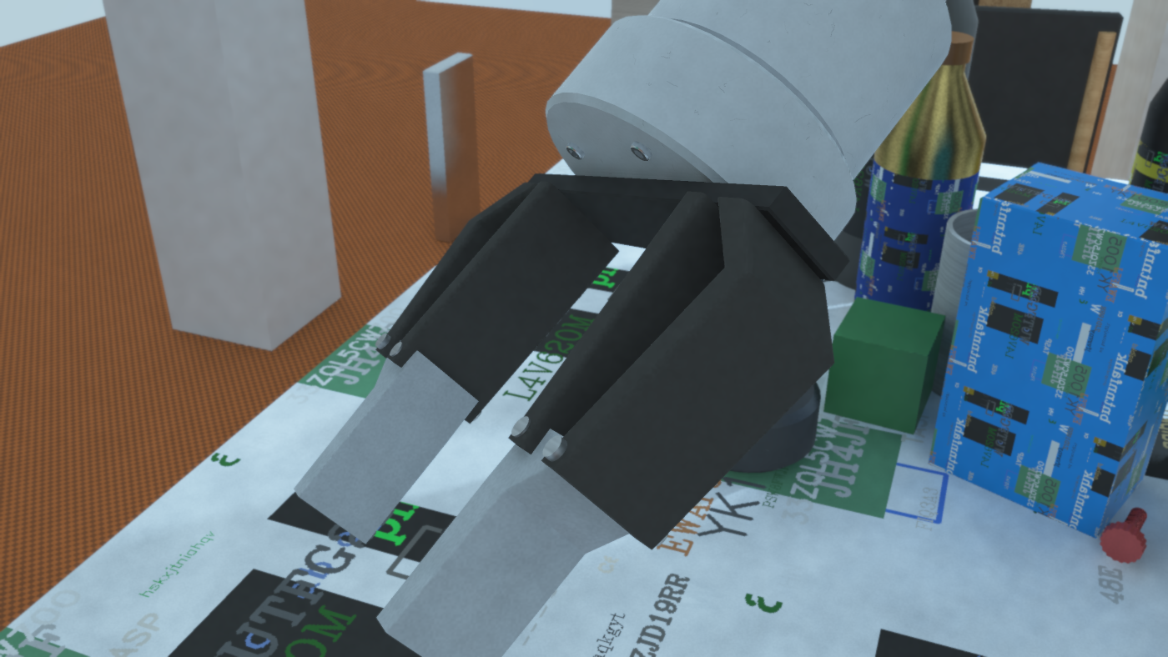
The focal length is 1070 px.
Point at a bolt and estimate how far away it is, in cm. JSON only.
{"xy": [1125, 538], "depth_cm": 50.5}
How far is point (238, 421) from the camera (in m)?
2.242
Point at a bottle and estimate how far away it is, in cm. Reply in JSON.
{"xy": [921, 186], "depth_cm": 64.1}
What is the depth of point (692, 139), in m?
0.219
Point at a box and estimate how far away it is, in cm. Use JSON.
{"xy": [1059, 346], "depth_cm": 50.3}
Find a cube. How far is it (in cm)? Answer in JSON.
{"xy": [883, 364], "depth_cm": 59.4}
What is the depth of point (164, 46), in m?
2.198
